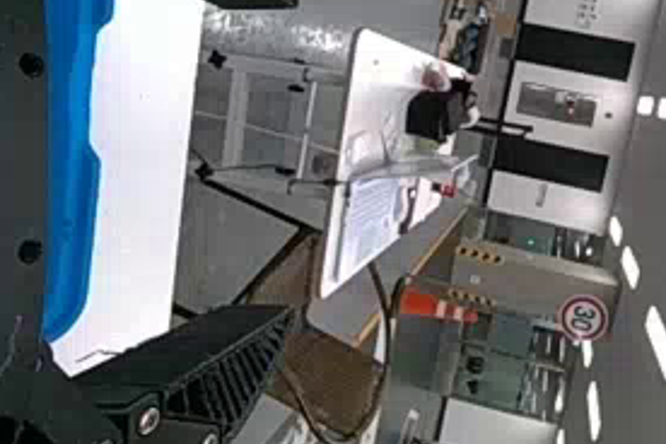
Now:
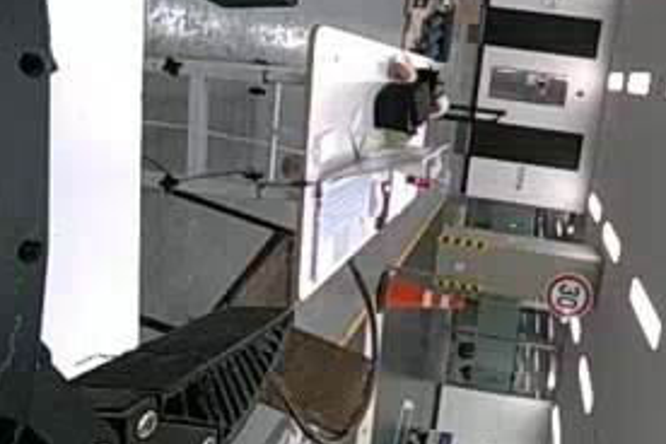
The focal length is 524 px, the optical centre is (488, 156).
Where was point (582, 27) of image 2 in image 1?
[615, 49]
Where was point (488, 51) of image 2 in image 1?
[519, 67]
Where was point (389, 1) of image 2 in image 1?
[427, 10]
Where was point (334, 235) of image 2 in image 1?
[358, 236]
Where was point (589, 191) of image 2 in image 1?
[611, 214]
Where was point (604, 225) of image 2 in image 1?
[624, 249]
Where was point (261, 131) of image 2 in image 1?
[295, 128]
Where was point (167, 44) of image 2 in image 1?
[213, 38]
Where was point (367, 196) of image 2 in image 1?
[394, 200]
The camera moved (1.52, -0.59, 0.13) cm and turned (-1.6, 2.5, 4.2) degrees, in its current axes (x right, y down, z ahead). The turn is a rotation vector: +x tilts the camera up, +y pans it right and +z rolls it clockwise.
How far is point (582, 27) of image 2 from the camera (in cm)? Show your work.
Same point in image 1: (615, 49)
Lens distortion: small
Corrected for the turn = (615, 49) rotated by (1.6, -2.5, -4.2) degrees = (583, 27)
Disparity in x = 583 − 582 = 1 px, too small to triangulate
Depth by eye ≈ 940.3 cm
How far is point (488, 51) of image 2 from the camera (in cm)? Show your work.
Same point in image 1: (519, 67)
Lens distortion: small
Corrected for the turn = (519, 67) rotated by (1.6, -2.5, -4.2) degrees = (489, 51)
Disparity in x = 489 − 488 = 1 px, too small to triangulate
Depth by eye ≈ 943.5 cm
